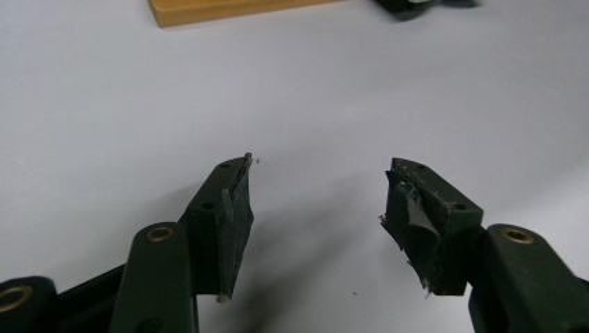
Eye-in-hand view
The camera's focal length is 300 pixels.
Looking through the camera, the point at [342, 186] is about 14.1 cm away.
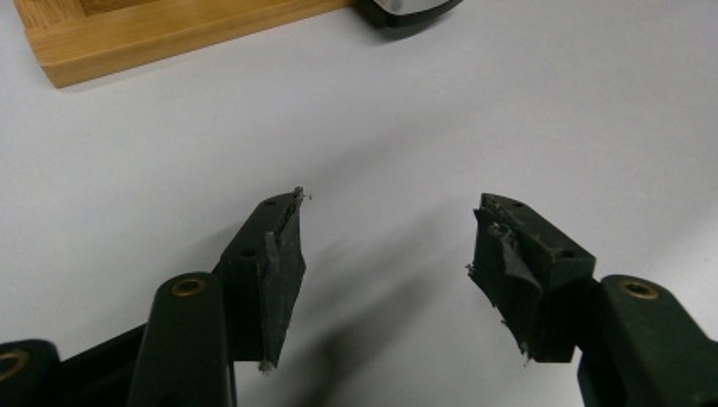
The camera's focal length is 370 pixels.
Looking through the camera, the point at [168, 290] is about 6.5 cm away.
